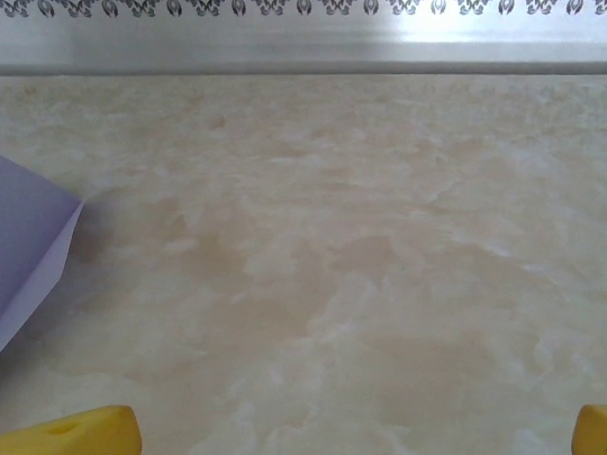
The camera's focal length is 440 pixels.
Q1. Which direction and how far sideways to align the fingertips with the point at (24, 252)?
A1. Left 17.6 cm

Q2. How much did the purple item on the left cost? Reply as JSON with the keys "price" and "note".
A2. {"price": null, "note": "The photo doesn't show what it cost."}

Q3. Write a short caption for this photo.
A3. Purple folded item on a marbled surface

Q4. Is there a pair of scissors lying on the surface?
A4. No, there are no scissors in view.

